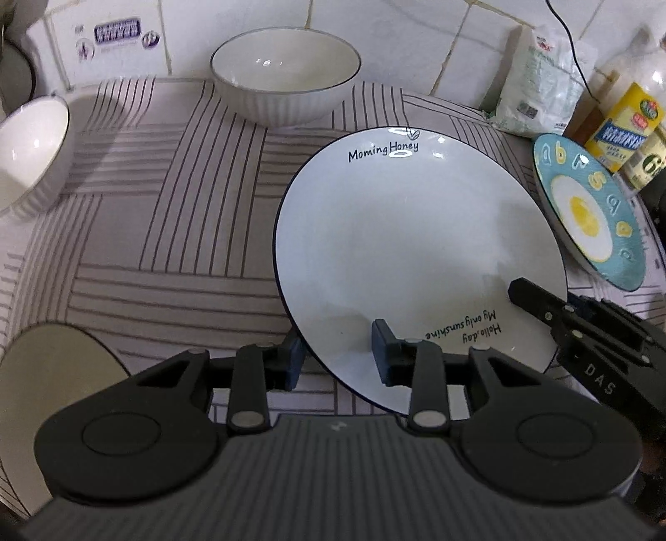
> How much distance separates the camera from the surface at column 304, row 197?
17.5 cm
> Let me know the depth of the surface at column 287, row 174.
22.2 cm
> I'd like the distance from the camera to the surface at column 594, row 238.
25.0 cm
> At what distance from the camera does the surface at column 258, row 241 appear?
19.5 cm
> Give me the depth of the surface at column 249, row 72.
22.8 cm
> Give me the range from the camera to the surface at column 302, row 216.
17.2 cm
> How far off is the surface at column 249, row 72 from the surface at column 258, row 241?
15.7 cm
